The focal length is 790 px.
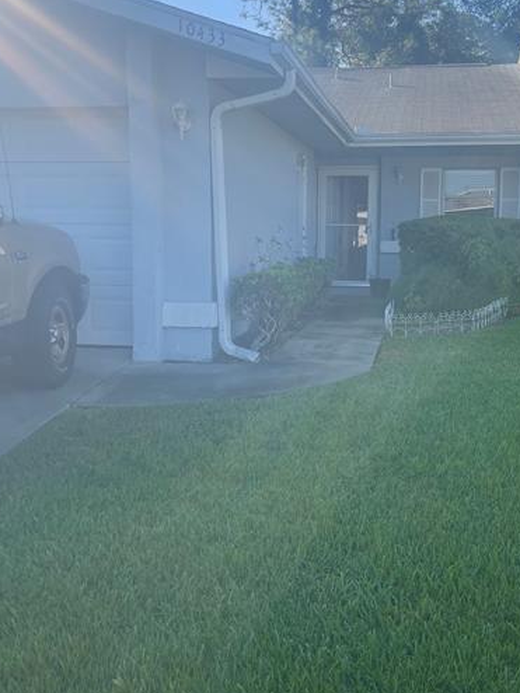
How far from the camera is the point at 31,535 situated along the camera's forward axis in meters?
3.94

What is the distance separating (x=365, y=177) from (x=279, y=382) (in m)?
9.34

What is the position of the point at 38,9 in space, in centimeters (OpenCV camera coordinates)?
(-202, -308, 729)

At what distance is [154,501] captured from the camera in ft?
14.0

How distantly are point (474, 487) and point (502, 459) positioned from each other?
466 millimetres

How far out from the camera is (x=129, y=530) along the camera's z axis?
3906mm

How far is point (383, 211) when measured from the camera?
1514cm

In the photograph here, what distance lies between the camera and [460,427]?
16.9ft

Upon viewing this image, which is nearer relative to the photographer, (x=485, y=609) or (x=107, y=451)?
(x=485, y=609)

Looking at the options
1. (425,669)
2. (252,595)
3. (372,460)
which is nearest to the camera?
(425,669)

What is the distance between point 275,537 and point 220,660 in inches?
37.0

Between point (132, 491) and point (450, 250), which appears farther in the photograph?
point (450, 250)

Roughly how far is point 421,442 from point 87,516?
2.04 metres

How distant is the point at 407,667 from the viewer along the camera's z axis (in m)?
2.67

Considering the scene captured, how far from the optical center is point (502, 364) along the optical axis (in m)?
6.94

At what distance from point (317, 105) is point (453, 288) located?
2.71 m

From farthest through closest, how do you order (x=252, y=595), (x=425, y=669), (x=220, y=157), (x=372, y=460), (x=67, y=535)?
(x=220, y=157) > (x=372, y=460) > (x=67, y=535) > (x=252, y=595) > (x=425, y=669)

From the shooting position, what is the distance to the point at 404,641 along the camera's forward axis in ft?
9.24

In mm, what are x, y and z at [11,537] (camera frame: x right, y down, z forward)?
(-1188, 918, 3932)

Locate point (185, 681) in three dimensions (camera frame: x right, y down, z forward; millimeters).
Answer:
(-245, 1115, 2707)

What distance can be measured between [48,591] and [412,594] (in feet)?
4.94

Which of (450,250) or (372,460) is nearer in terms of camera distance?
(372,460)

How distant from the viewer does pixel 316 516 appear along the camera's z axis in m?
3.91
